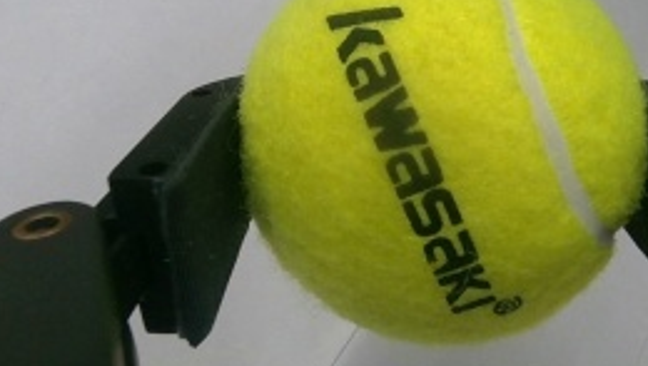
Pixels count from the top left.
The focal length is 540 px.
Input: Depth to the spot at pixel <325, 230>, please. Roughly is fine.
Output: 3 inches, roughly.
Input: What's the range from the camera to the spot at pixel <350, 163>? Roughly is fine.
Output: I'd estimate 3 inches.
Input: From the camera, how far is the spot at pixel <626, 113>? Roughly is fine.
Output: 3 inches, roughly.
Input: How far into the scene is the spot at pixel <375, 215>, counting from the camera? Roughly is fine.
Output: That's 3 inches.
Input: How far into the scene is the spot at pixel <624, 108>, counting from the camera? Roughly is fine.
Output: That's 3 inches.
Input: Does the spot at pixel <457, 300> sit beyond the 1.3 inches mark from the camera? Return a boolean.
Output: True
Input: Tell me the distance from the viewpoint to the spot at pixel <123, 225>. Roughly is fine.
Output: Maybe 3 inches.
